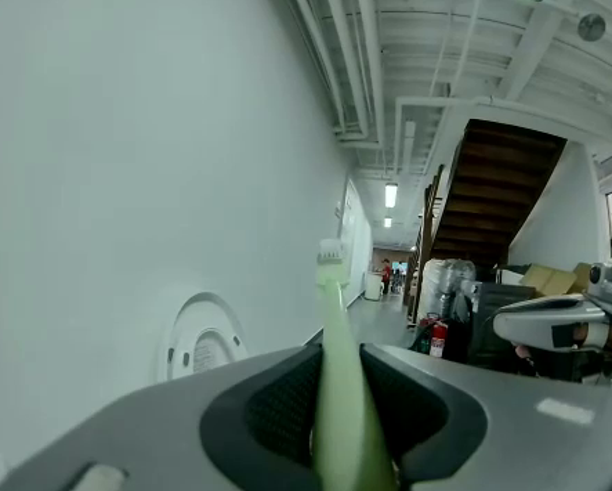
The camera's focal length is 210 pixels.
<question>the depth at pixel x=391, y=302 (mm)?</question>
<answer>4074mm.</answer>
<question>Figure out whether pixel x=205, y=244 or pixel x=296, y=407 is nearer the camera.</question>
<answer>Pixel x=296, y=407.</answer>
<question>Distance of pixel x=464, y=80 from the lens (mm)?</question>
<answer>1218mm.</answer>
